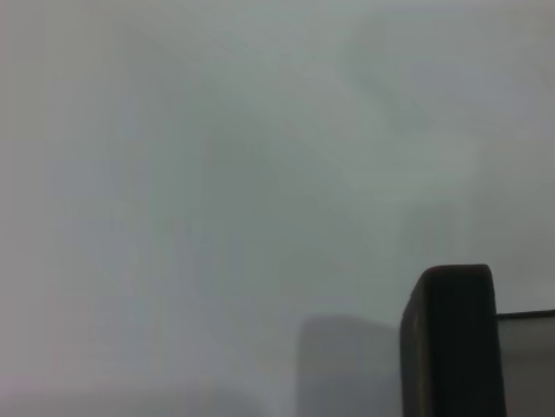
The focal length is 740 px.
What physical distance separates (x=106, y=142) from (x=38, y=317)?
7.7 centimetres

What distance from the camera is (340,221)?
293 millimetres

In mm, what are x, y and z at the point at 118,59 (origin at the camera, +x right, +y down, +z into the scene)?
(-69, -66, 325)

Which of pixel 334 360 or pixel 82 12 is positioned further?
pixel 82 12

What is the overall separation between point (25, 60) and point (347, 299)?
0.579ft

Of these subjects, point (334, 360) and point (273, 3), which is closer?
point (334, 360)

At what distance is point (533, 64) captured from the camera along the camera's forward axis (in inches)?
12.22

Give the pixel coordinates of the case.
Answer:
(450, 381)

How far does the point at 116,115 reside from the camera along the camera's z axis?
12.45 inches

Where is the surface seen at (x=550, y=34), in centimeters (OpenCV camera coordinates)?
(11.4, -7.3, 31.4)

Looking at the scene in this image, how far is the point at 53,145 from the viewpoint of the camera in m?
0.314

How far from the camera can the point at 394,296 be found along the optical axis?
282 mm

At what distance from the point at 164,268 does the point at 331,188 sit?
0.242 ft

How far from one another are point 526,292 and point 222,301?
114 millimetres

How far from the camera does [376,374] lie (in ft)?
0.893

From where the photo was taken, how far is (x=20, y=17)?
33.6cm

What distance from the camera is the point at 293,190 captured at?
0.982ft
